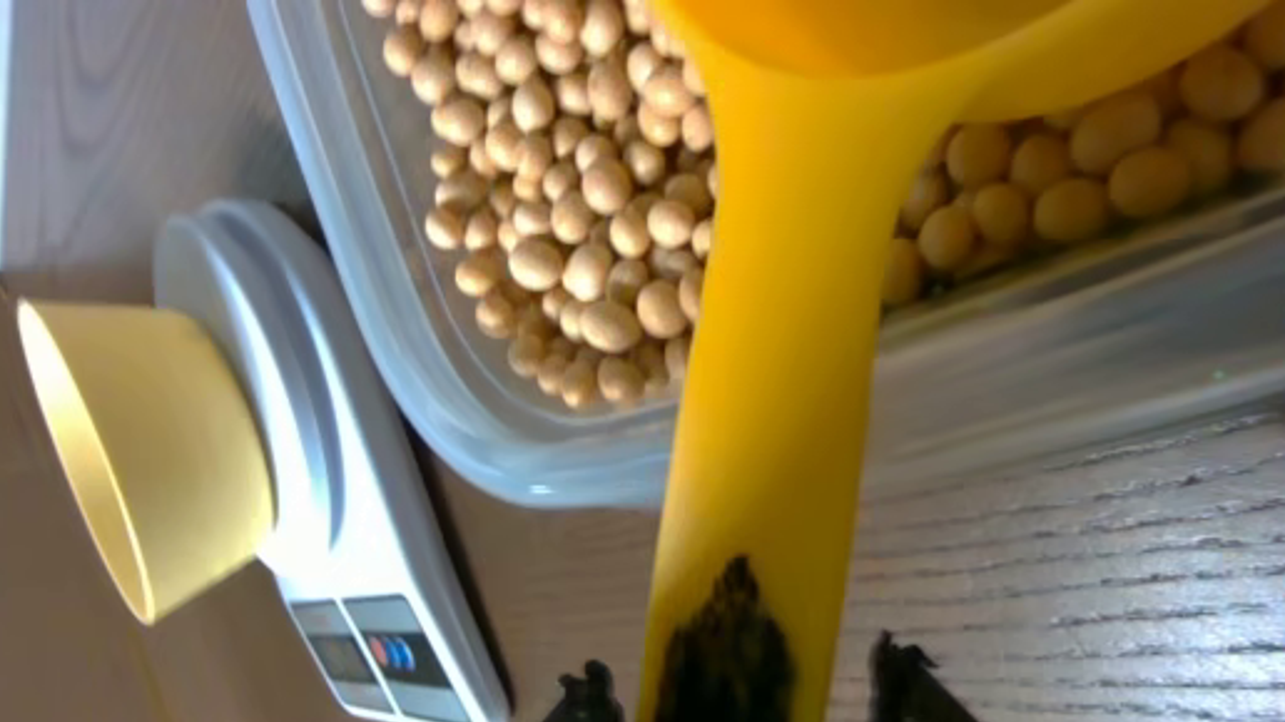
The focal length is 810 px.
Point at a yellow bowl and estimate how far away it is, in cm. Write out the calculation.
Position in the image: (140, 397)
Opposite edges: (106, 308), (212, 584)
Span in pixels = sqrt((212 - 106)^2 + (584 - 308)^2) = 296 px
Actual span: about 9.7 cm
Distance from the camera = focal length * actual span / span in pixels = 810 * 9.7 / 296 = 26.5 cm
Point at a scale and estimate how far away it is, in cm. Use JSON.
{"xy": [352, 551], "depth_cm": 29.7}
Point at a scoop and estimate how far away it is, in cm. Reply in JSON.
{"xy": [842, 78], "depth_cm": 6.8}
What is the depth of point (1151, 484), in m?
0.12
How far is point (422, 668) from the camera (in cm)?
29.3
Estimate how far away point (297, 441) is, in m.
0.27
